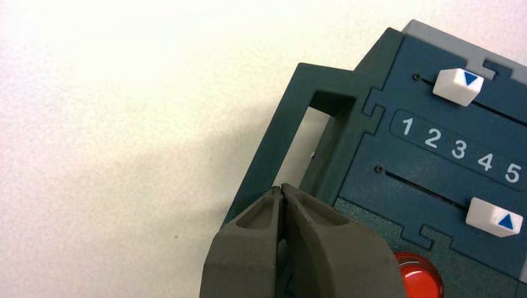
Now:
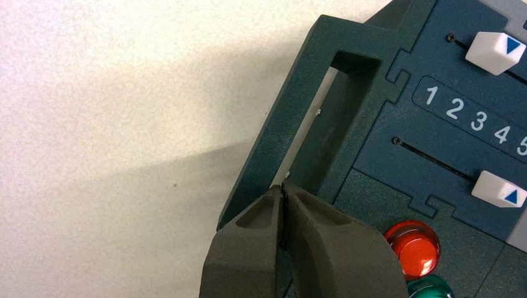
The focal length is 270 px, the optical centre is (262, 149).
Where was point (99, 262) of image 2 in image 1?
out of view
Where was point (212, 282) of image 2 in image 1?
on the gripper
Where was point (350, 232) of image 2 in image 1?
on the gripper
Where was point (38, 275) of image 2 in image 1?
out of view
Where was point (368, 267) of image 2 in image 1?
on the gripper
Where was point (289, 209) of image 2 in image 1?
on the gripper
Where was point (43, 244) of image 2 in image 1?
out of view
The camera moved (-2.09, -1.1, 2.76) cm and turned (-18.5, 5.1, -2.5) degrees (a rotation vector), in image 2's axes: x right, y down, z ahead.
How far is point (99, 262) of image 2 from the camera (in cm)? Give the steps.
Match in image 1: out of view, so can't triangulate
Depth by eye ~ 20.7 cm
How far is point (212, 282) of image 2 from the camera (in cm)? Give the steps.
Match in image 1: it moves with the camera, so can't triangulate
Depth by eye ~ 6.9 cm
